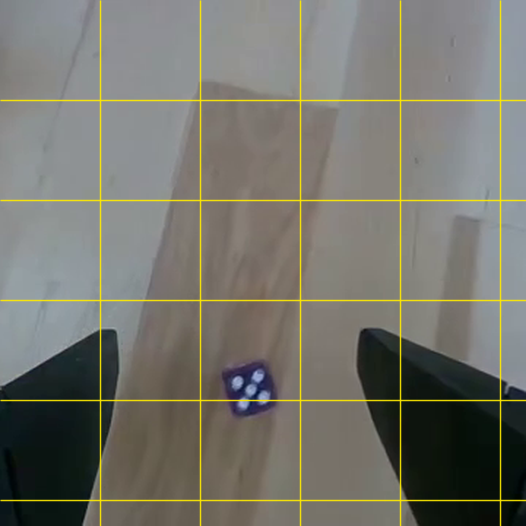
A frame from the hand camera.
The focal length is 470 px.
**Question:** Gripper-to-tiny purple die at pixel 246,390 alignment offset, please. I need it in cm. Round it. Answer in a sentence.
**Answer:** Depth aside, aligning with the tiny purple die at pixel 246,390 needs a move of 0 cm to the right and 3 cm down.

